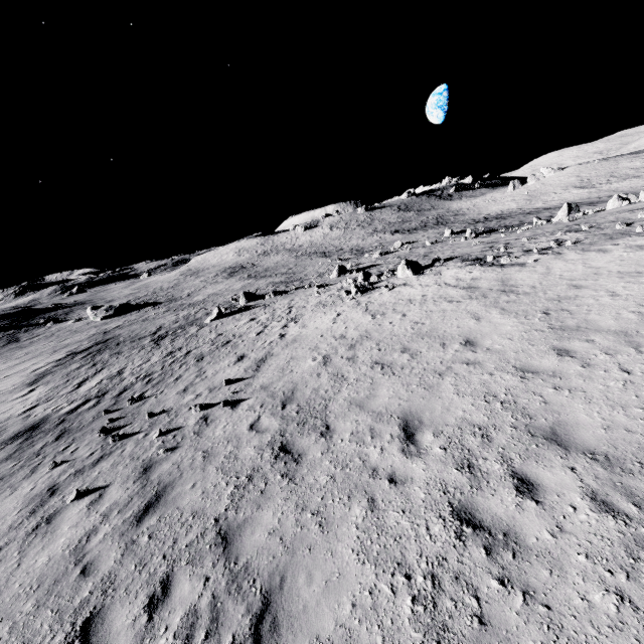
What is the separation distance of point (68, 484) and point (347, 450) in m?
8.02

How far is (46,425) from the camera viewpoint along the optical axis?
14.5 metres

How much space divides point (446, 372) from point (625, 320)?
4381 mm

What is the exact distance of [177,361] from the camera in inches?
741

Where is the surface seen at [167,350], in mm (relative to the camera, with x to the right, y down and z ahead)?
(-10845, 2014, 22609)

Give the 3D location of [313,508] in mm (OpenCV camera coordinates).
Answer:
(-151, 3299, 5691)

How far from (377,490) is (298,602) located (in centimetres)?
203

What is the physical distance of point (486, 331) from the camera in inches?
384

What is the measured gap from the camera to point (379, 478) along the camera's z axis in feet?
19.2

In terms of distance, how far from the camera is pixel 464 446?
5922 millimetres

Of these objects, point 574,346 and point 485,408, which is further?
point 574,346

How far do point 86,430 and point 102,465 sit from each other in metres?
4.13

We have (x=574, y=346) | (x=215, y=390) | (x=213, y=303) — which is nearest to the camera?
(x=574, y=346)

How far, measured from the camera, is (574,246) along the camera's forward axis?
1434 cm

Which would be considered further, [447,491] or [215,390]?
[215,390]

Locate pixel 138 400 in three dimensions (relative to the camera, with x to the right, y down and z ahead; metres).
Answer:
(-8.00, 3.44, 14.03)

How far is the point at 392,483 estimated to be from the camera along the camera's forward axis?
5.68 m

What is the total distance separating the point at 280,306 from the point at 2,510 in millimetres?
20401

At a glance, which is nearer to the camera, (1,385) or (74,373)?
(74,373)

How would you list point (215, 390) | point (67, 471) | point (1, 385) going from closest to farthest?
point (67, 471) → point (215, 390) → point (1, 385)

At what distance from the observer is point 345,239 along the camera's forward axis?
79.8m

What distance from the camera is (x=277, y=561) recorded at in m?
4.95

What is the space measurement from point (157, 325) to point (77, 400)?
1910 centimetres
